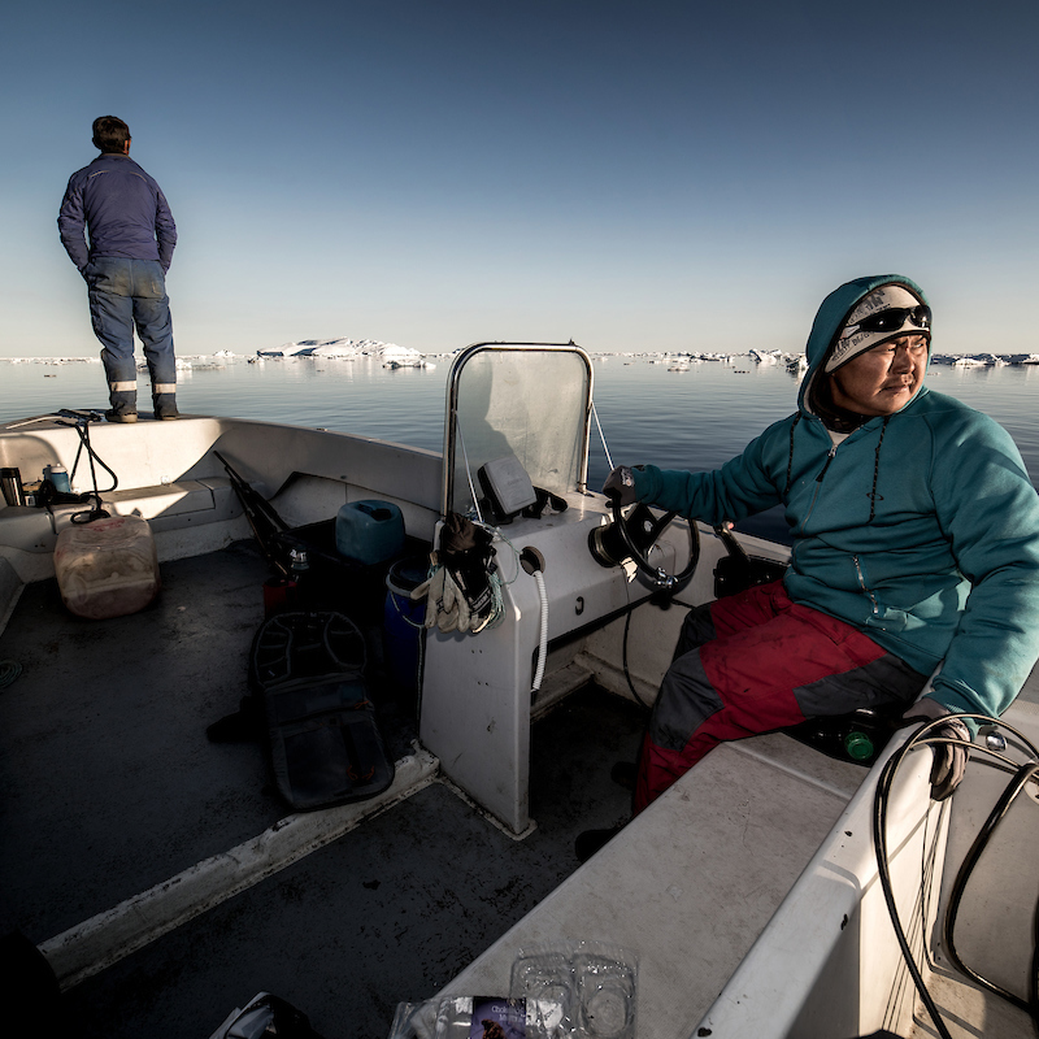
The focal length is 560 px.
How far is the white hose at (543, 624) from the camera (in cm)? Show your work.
Edges: (540, 570), (539, 690)
Physical span ≈ 38.7 cm
Span in pixels = √((540 - 539)² + (690 - 570)²) = 120 px
Depth = focal length × physical span / span in pixels = 560 × 38.7 / 120 = 180.6 cm
